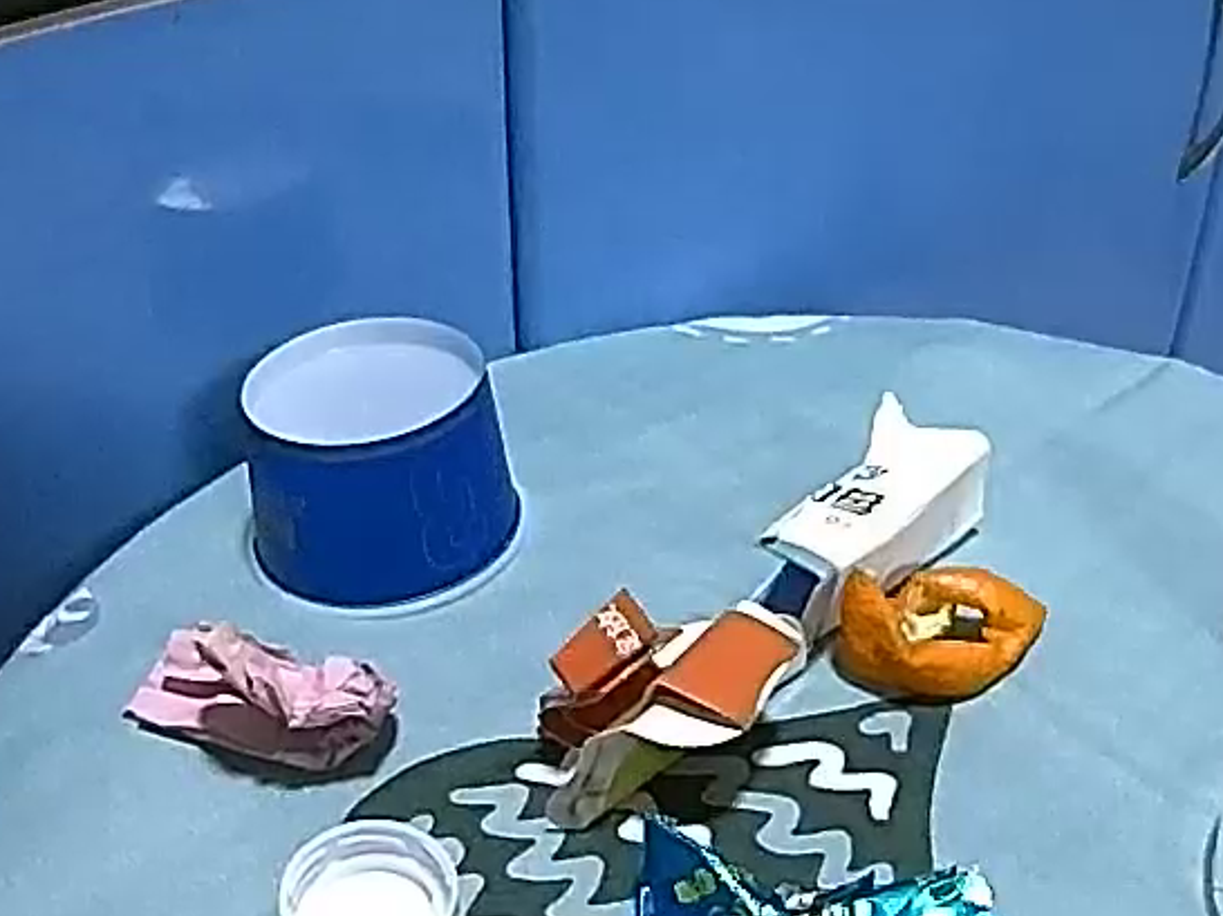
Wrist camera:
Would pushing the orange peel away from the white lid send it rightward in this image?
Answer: yes
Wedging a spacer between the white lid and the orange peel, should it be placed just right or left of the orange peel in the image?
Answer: left
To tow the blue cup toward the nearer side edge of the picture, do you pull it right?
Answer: no
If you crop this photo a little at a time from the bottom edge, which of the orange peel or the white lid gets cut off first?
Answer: the white lid
